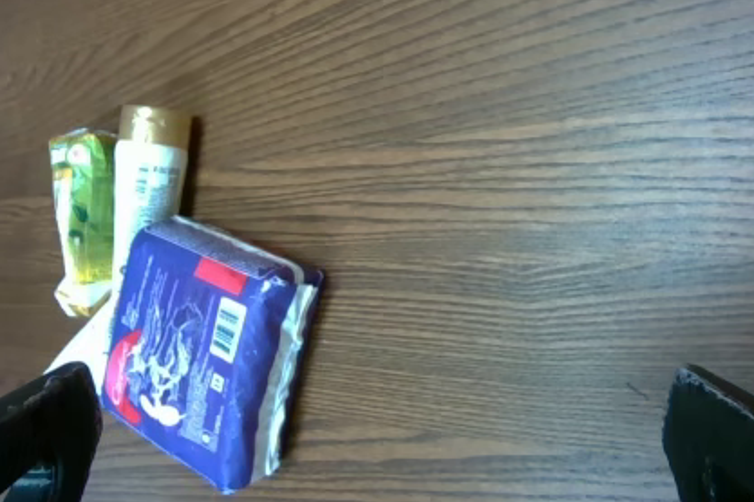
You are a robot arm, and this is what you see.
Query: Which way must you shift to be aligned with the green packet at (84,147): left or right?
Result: left
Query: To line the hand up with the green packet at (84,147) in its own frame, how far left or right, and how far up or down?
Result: left 21.6 centimetres / down 8.2 centimetres
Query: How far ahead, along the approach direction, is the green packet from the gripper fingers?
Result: 32.3 centimetres
